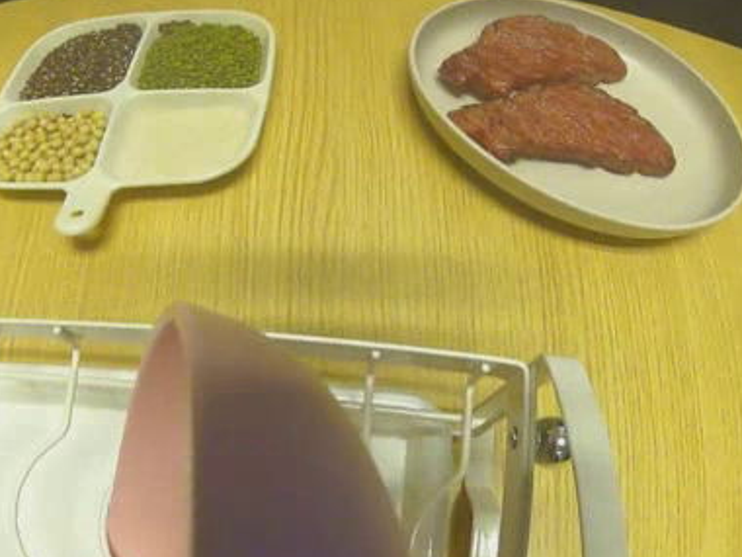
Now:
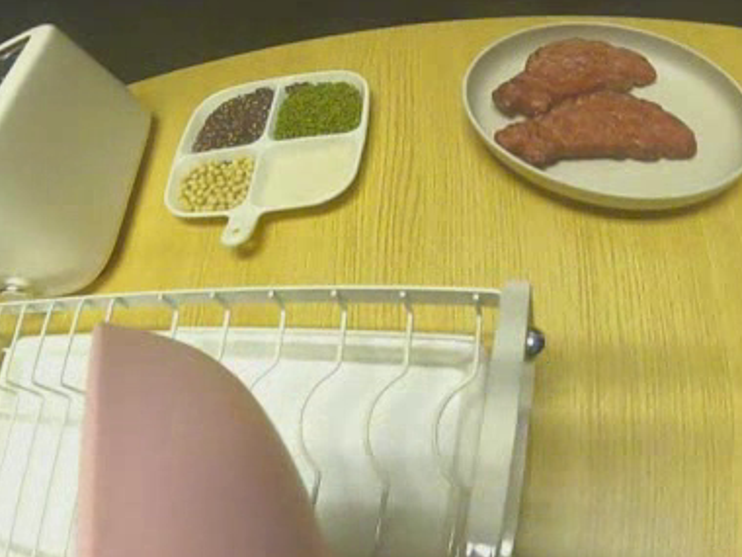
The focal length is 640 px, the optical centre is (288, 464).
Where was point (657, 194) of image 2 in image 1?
[637, 217]
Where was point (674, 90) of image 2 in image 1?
[648, 95]
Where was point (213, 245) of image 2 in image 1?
[40, 230]
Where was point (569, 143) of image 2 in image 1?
[537, 139]
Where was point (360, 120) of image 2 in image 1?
[260, 74]
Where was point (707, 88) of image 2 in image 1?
[682, 98]
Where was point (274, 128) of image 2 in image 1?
[139, 74]
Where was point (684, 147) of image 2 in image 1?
[662, 164]
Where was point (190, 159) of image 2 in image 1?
[15, 108]
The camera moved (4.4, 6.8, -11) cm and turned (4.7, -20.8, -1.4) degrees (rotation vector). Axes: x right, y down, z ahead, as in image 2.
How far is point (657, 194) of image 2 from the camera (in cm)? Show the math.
In image 1: (637, 217)
Lens distortion: too large to triangulate
Estimated depth ≈ 31.4 cm
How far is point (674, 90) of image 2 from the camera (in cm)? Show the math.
In image 1: (648, 95)
Lens distortion: too large to triangulate
Estimated depth ≈ 31.5 cm
